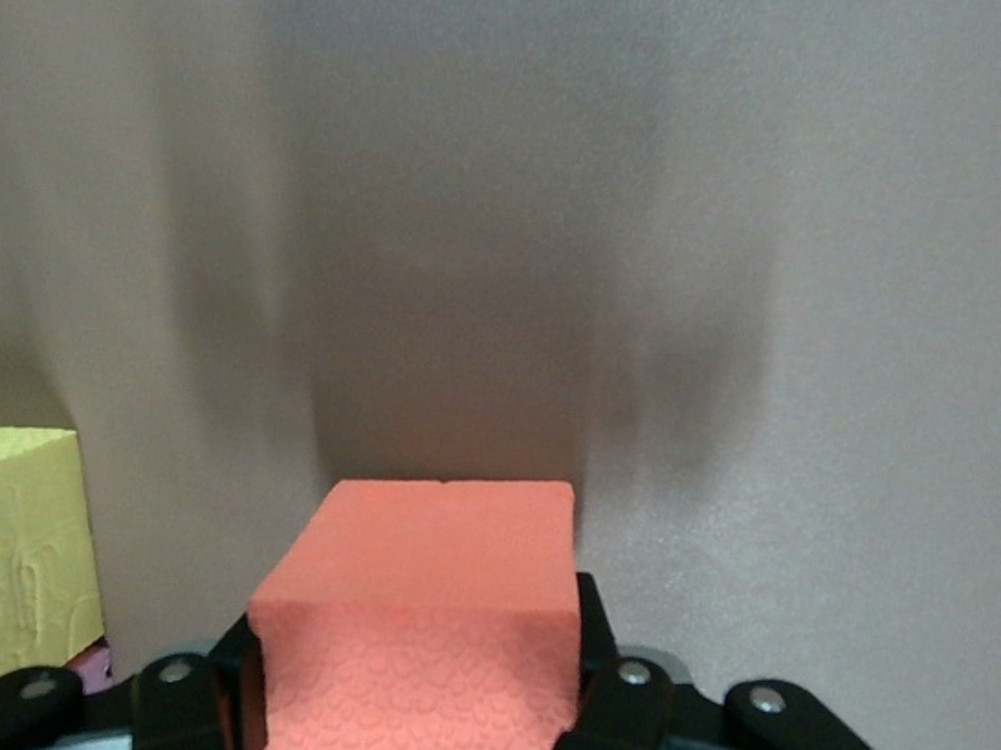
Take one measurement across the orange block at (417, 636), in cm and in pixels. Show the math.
True size ≈ 5.6 cm
Opposite edges: (257, 636), (578, 636)
Size in the image = 578 - 257 = 321 px
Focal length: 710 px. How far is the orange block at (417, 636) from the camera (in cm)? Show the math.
Depth = focal length * true size / size in the image = 710 * 5.6 / 321 = 12.4 cm
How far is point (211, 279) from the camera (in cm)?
18.3
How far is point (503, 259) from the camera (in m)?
0.169
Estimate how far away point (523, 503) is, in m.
0.164
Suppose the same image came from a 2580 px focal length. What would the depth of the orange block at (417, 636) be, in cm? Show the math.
Depth = focal length * true size / size in the image = 2580 * 5.6 / 321 = 45.0 cm
